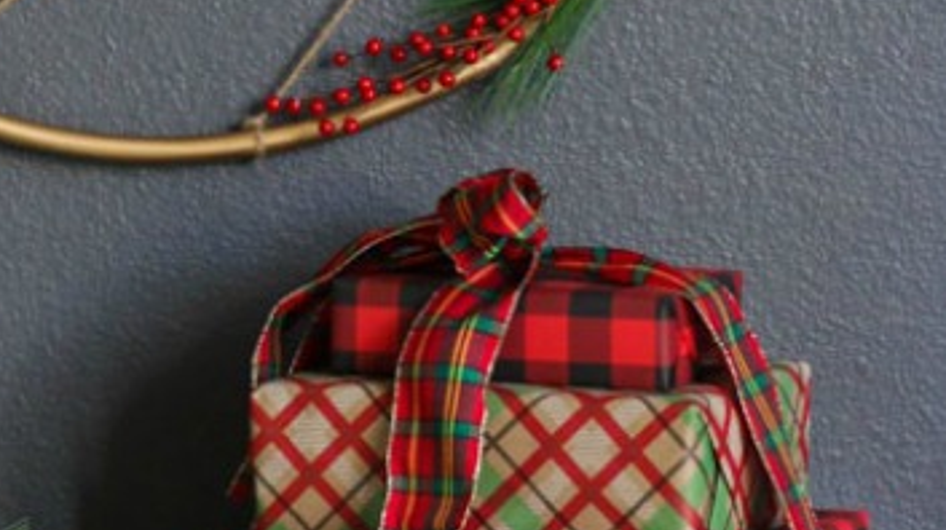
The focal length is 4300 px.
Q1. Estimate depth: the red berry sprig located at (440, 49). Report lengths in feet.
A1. 8.5 feet

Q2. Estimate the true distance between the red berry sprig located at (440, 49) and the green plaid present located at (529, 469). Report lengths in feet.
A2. 1.0 feet

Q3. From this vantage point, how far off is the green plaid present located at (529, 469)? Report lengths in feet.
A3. 7.7 feet

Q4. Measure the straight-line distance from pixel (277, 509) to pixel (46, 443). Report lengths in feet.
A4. 0.8 feet

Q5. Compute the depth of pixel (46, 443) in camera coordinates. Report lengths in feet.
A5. 8.6 feet

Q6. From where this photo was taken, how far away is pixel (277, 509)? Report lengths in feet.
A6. 7.9 feet

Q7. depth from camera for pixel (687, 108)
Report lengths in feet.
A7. 8.5 feet

